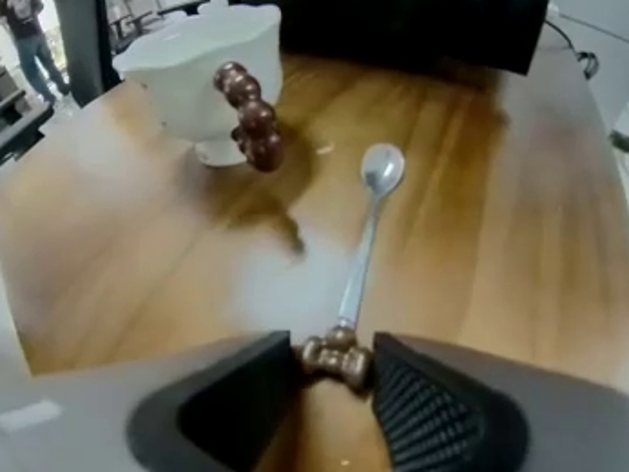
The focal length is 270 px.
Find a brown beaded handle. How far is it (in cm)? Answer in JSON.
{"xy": [256, 135], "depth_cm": 11.4}
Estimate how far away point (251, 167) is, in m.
0.19
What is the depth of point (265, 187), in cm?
17.3
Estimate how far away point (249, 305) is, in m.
0.12
